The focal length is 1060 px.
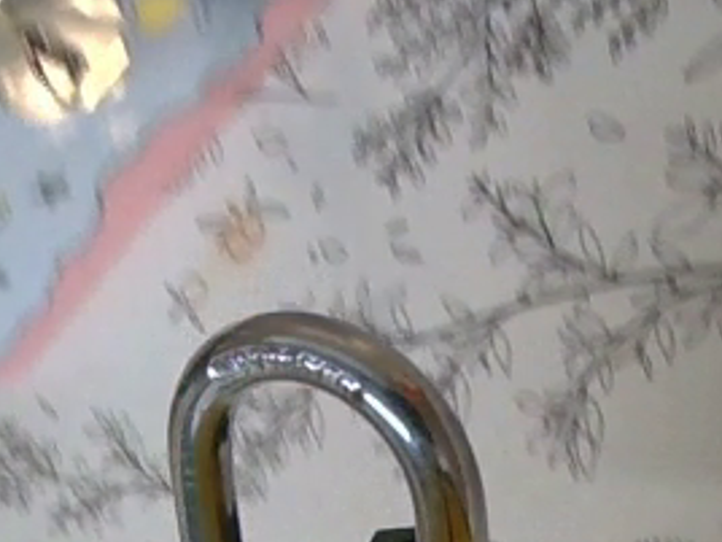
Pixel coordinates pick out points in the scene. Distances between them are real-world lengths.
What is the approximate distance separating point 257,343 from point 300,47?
112 millimetres

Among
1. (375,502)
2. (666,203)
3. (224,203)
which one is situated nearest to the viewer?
(666,203)

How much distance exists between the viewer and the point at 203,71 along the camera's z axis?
7.41 inches

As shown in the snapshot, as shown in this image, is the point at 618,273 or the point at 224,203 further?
the point at 224,203

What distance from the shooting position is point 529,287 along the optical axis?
157 millimetres

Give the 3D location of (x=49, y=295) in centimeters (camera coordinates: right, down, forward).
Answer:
(-5.9, 0.5, 20.5)

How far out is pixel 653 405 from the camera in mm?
146

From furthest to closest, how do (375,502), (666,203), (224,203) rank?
1. (224,203)
2. (375,502)
3. (666,203)

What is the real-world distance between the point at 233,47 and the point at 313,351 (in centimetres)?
12.0

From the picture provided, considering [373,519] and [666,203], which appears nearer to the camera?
[666,203]

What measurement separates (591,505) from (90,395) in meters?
0.103

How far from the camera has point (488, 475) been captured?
0.158 m

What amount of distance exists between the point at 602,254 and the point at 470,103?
3.3 cm

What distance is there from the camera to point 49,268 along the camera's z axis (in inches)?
7.79

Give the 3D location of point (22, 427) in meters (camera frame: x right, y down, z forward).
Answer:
(-0.068, 0.032, 0.216)

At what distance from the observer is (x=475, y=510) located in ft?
0.254

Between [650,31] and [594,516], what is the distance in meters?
0.070

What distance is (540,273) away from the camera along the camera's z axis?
0.157m

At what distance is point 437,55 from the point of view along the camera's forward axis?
16.9 centimetres

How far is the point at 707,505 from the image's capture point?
5.51 inches

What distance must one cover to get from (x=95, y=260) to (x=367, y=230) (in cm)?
6.1

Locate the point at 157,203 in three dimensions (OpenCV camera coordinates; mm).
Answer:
(-37, -12, 200)
